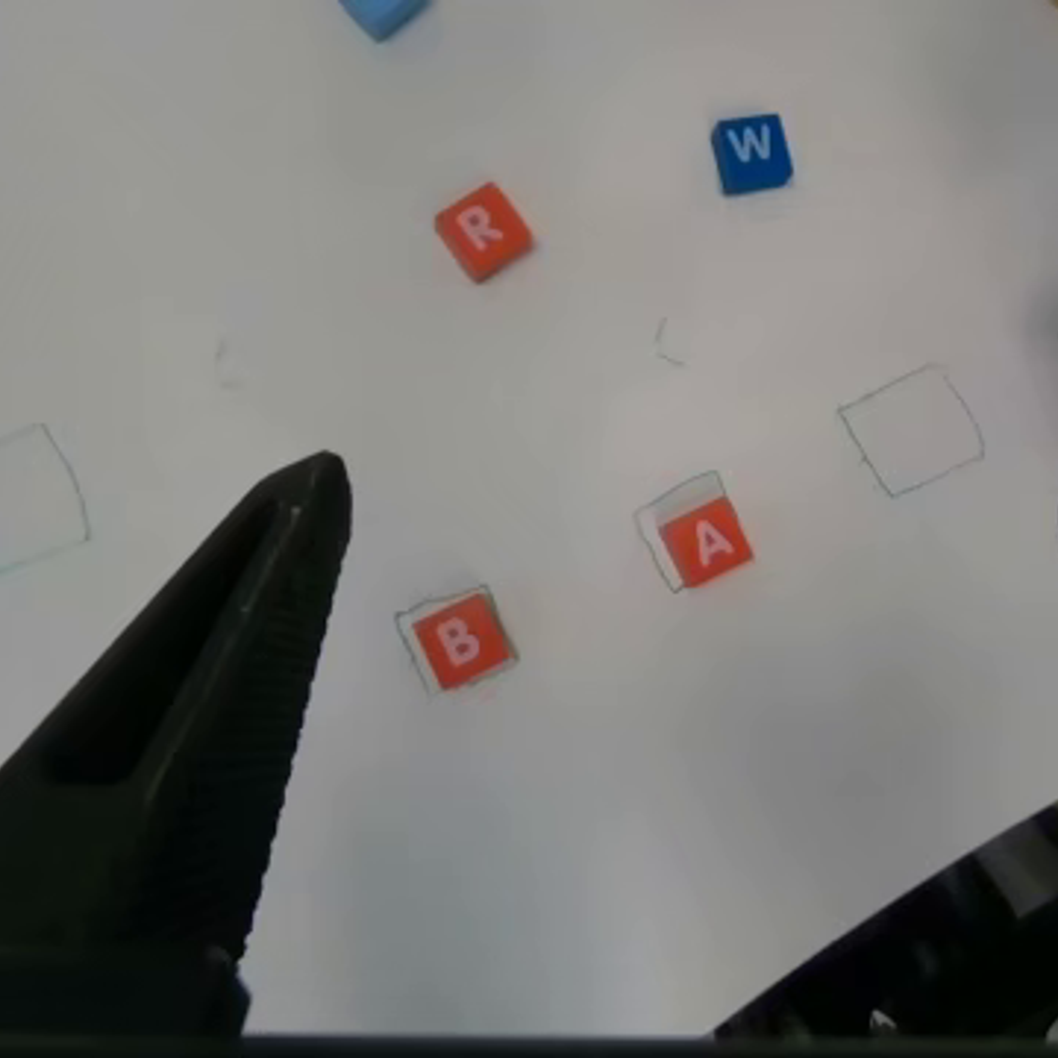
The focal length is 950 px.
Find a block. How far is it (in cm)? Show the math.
Position in the image: (483, 230)
Endpoints: (461, 199), (505, 265)
Span in pixels = √((505 − 461)² + (265 − 199)²) = 79 px
True span ≈ 3.3 cm
Depth = focal length × true span ÷ span in pixels = 950 × 3.3 ÷ 79 = 39.7 cm
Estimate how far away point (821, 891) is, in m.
0.413
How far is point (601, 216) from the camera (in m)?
0.423
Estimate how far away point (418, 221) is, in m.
0.408
